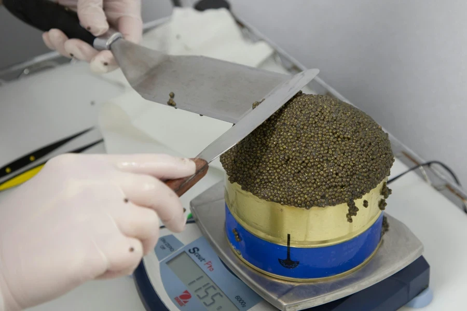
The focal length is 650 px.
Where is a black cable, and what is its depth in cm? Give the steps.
Position in the image: (428, 165)
Opposite edges: (387, 181), (452, 170)
Span in pixels = √((452 − 387)² + (181 − 170)²) = 66 px
Physical span ≈ 7.9 cm
Depth = focal length × physical span ÷ span in pixels = 650 × 7.9 ÷ 66 = 77.8 cm
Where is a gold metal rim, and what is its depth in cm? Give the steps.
Position in the image: (300, 219)
Opposite edges: (232, 214), (376, 221)
Span in pixels = √((376 − 232)² + (221 − 214)²) = 144 px
Physical span ≈ 12.9 cm
Depth = focal length × physical span ÷ span in pixels = 650 × 12.9 ÷ 144 = 58.2 cm
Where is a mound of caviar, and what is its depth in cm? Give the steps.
Position in the image: (312, 155)
Opposite edges: (222, 163), (390, 147)
Span in pixels = √((390 − 222)² + (163 − 147)²) = 169 px
Physical span ≈ 14.7 cm
Depth = focal length × physical span ÷ span in pixels = 650 × 14.7 ÷ 169 = 56.5 cm
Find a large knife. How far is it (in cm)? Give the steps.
Position in the image: (244, 128)
Opposite edges: (173, 189), (316, 69)
Span in pixels = √((316 − 173)² + (189 − 69)²) = 187 px
Physical span ≈ 16.3 cm
Depth = focal length × physical span ÷ span in pixels = 650 × 16.3 ÷ 187 = 56.7 cm
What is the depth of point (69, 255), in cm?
49.1
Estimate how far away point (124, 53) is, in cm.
73.5
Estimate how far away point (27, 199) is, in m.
0.524
